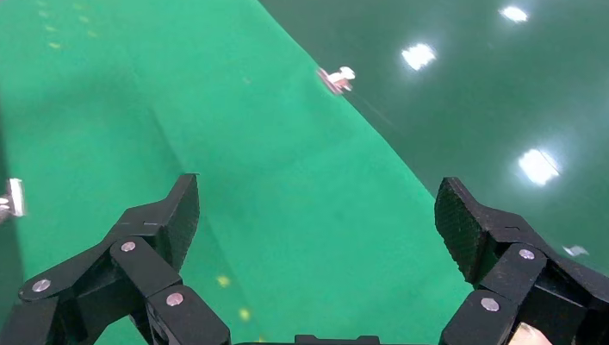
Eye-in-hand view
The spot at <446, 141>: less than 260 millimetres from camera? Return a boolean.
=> False
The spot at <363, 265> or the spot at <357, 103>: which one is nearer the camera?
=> The spot at <363, 265>
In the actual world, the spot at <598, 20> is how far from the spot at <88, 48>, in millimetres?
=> 1065 millimetres
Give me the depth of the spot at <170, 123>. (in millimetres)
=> 672 millimetres
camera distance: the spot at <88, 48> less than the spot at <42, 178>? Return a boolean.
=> False
